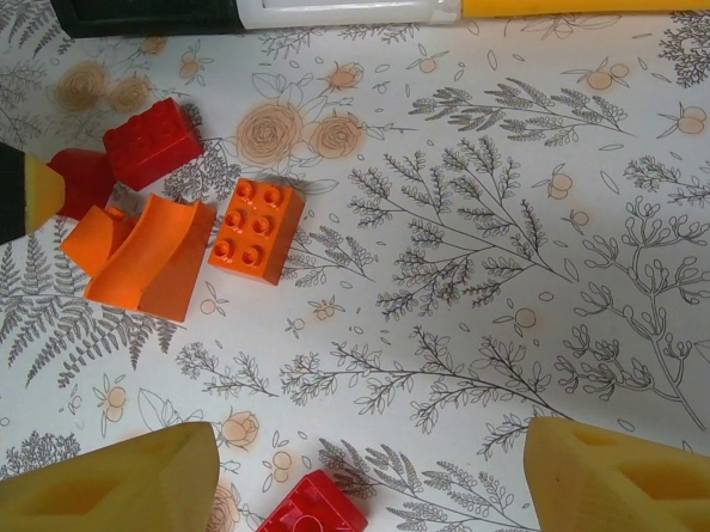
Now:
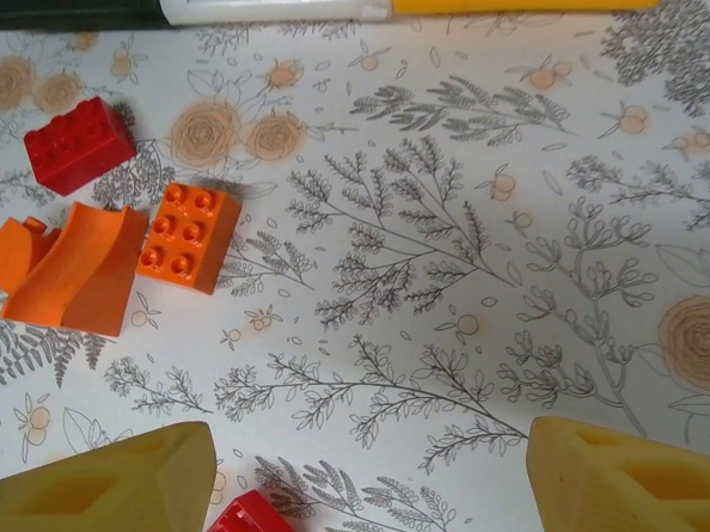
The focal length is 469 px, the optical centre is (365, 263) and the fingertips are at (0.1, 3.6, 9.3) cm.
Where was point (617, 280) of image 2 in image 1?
[675, 277]
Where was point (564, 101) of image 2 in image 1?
[622, 102]
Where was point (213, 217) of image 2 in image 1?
[280, 212]
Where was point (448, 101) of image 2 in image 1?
[506, 102]
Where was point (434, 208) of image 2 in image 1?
[492, 206]
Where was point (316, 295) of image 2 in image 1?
[377, 288]
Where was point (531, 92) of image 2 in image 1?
[588, 94]
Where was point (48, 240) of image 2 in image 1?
[125, 230]
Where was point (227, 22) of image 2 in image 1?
[290, 26]
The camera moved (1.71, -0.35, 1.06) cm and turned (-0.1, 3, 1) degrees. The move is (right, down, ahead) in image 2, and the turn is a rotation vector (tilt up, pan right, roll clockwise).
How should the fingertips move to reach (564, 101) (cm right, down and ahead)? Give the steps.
In image 1: (622, 102)
Lens distortion: small
Corrected for the turn = (622, 102) rotated by (0.1, -3, -1) degrees = (588, 101)
Disparity in x = 588 - 564 = 24 px
Pixels from centre = 588 - 365 = 223 px
Depth = (focal length * move right - pixels from centre * move ahead) / disparity = (469 * 1.71 - 223 * 1.06) / 24 = (801.99 - 236.38) / 24 = 565.61 / 24 = 23.6 cm
Right of the camera: about 10.1 cm
Down from the camera: about -8.3 cm
From the fingertips = (right, down, depth) - fingertips = (10.1, -8.3, 23.6) - (0.1, 3.6, 9.3) = (10.0, -11.9, 14.3) cm
Between the fingers? no
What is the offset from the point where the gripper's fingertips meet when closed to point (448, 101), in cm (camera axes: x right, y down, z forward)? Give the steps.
In image 1: (506, 102)
Lens distortion: small
Corrected for the turn = (506, 102) rotated by (0.1, -3, -1) degrees = (477, 101)
Disparity in x = 477 - 448 = 29 px
Pixels from centre = 477 - 365 = 112 px
Depth = (focal length * move right - pixels from centre * move ahead) / disparity = (469 * 1.71 - 112 * 1.06) / 29 = (801.99 - 118.72) / 29 = 683.27 / 29 = 23.6 cm
Right of the camera = (x - centre x) * depth / focal length = (448 - 365) * 23.6 / 469 = 4.2 cm
Down from the camera = (y - centre y) * depth / focal length = (101 - 263) * 23.6 / 469 = -8.2 cm
From the fingertips = (right, down, depth) - fingertips = (4.2, -8.2, 23.6) - (0.1, 3.6, 9.3) = (4.1, -11.8, 14.3) cm
Between the fingers? no
